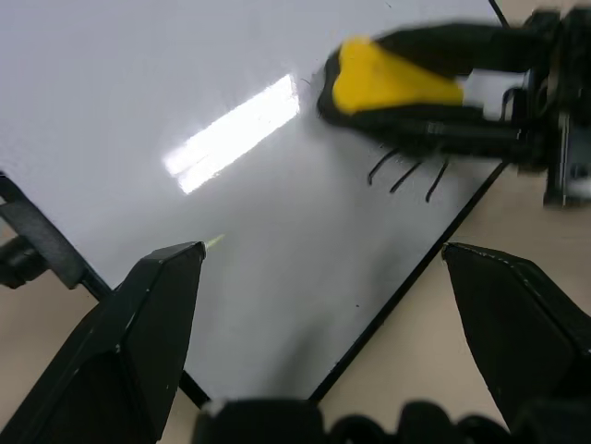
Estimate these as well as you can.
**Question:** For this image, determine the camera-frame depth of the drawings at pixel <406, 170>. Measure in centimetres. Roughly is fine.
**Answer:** The drawings at pixel <406, 170> sits about 18 cm away.

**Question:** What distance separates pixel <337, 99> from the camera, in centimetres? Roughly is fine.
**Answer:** Close to 15 cm.

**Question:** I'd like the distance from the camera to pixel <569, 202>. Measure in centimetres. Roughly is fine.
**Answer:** 12 cm.

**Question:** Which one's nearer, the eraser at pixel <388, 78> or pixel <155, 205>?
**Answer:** Pixel <155, 205>, by the look of it.

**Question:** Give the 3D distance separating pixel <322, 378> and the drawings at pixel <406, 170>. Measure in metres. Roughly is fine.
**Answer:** It's about 0.11 m.

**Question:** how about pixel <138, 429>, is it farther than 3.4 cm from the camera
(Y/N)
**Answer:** Y

